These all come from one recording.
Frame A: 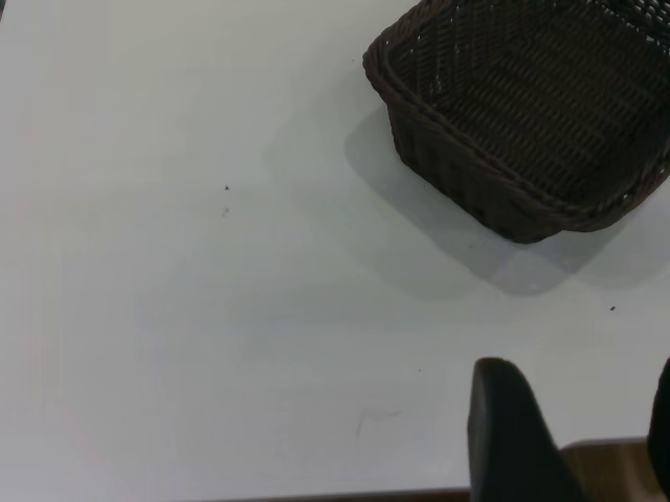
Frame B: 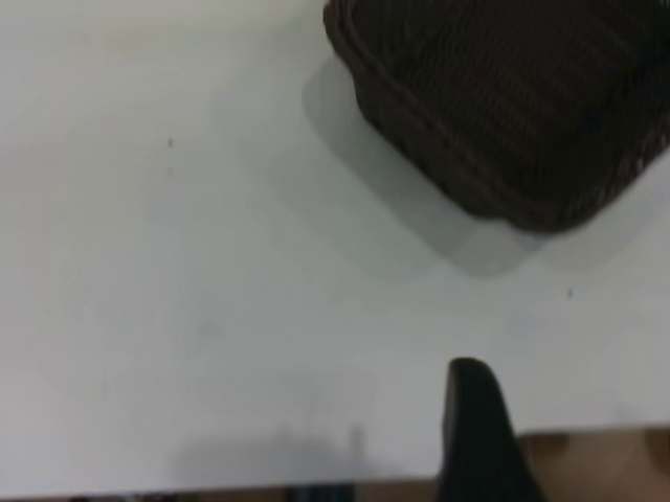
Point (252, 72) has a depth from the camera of 0.474 metres.
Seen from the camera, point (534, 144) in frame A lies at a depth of 0.505 metres.
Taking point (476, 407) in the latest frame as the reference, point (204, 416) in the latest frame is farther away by 0.302 metres.
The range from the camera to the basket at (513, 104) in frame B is 0.469 metres.
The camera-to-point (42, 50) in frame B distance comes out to 0.467 metres.
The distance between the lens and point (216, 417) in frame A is 0.419 metres.
